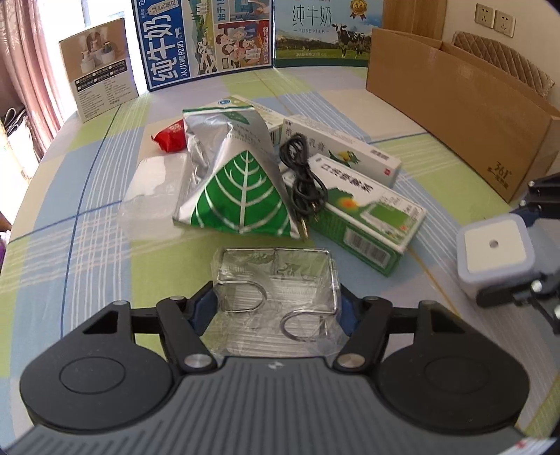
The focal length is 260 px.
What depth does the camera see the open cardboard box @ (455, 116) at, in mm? Maybe 269 mm.
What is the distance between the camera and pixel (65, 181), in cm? Roughly 26.3 cm from the viewpoint.
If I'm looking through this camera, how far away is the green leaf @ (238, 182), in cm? Estimated at 16.8 cm.
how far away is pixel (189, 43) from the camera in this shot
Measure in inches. Pixel (189, 43) sits about 16.0 in away.
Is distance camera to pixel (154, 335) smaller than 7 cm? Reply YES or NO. NO
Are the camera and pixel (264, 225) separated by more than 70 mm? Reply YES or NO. YES
